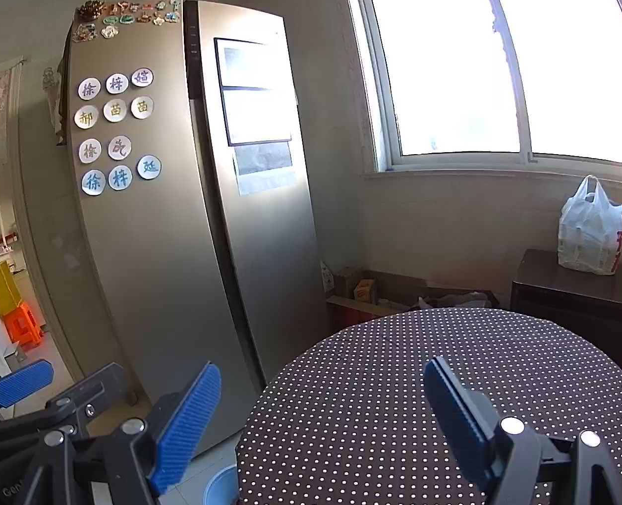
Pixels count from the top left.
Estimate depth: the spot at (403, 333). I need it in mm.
503 mm
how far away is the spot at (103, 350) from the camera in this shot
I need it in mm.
1442 mm
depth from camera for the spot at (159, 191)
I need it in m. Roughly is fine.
0.91 m
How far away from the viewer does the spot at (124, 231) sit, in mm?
839 mm
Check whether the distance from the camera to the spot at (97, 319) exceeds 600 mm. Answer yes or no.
Yes
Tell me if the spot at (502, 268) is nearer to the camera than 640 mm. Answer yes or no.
No
